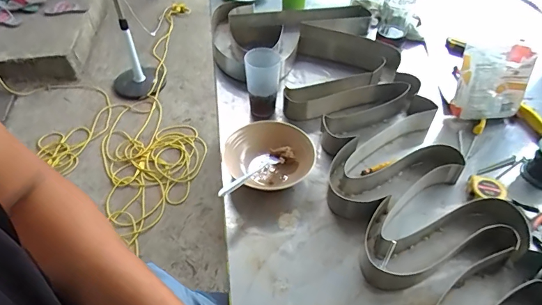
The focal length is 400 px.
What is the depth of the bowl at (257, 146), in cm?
74.3
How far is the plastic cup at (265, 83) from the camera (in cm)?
83.4
